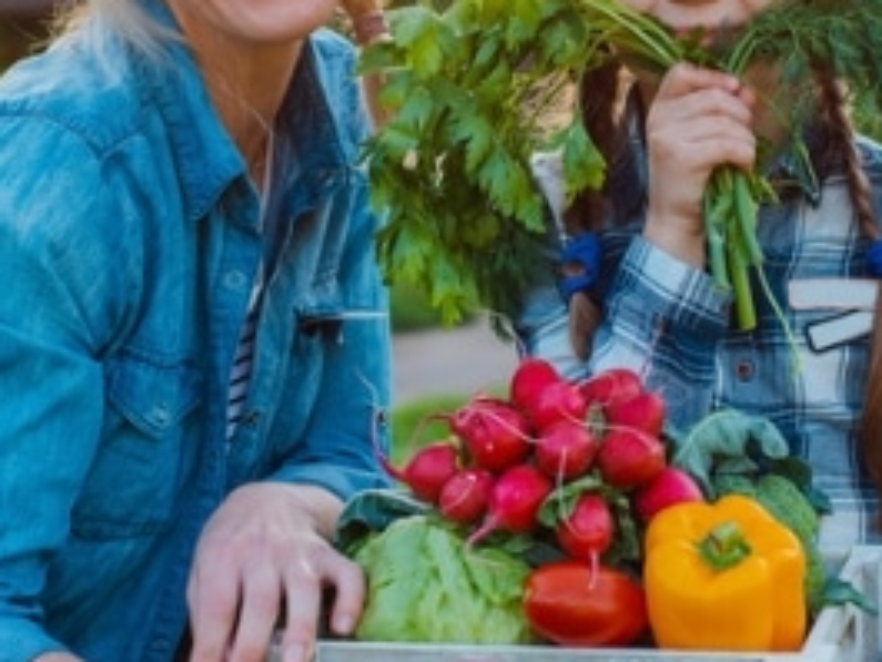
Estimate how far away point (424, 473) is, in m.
2.510
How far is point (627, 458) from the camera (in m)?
2.426
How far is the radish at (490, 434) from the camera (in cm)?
244.9
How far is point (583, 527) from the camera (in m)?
2.375
